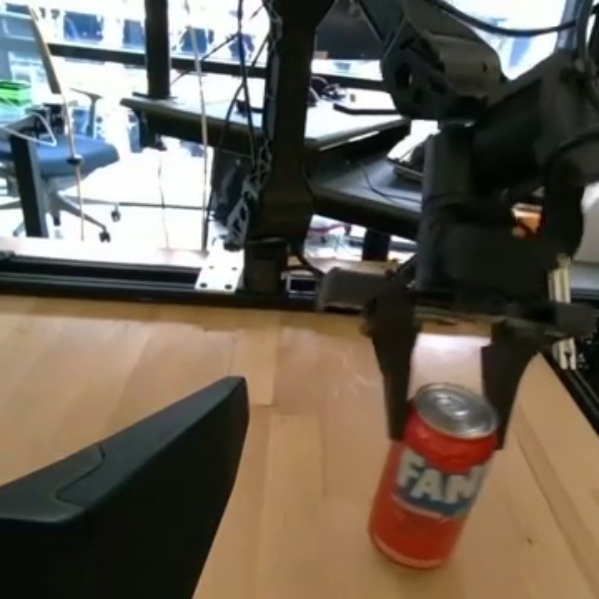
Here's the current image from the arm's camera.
Query: Before I do anything, I need to know how wide the can located at [435, 468] is. I need it in mm. A rough figure will do.
Result: The can located at [435, 468]: about 63 mm.
Query: I'm curious how long the can located at [435, 468] is. I need it in mm. A rough figure will do.
Result: Around 131 mm, longest side.
Query: Checking: how far is the can located at [435, 468] from my camera right now (mm)? A rough figure will do.
Result: 331 mm.
